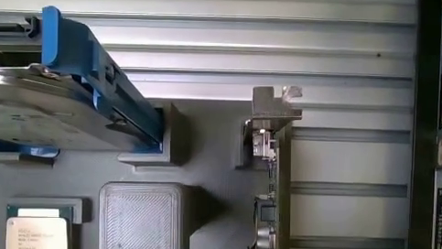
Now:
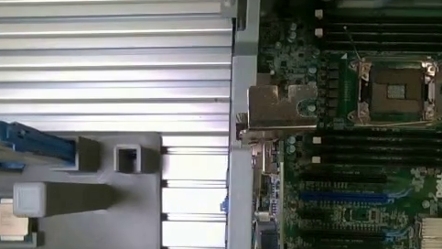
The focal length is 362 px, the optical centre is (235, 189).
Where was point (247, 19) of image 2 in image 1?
out of view
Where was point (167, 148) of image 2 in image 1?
[300, 130]
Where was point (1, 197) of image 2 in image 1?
[19, 206]
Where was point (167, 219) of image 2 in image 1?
[297, 245]
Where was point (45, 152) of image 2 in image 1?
[131, 123]
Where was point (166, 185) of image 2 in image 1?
[296, 190]
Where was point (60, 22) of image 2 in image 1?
out of view
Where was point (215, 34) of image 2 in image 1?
out of view
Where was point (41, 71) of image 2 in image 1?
out of view
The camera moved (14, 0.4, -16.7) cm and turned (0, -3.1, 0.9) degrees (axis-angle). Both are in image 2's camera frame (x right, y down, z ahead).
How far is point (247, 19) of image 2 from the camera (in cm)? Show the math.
In image 1: out of view, so can't triangulate
Estimated depth ~ 26.3 cm
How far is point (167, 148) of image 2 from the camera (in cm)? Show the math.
In image 1: (300, 130)
Lens distortion: small
Corrected for the turn = (300, 130) rotated by (0, 3.1, -0.9) degrees = (319, 128)
Parallax in x = 319 - 167 = 152 px
Pixels from centre = 319 - 235 = 84 px
Depth = (focal length * move right - pixels from centre * move ahead) / parallax = (362 * 14 - 84 * (-16.7)) / 152 = (5068 - (-1402.8)) / 152 = 6470.8 / 152 = 42.6 cm
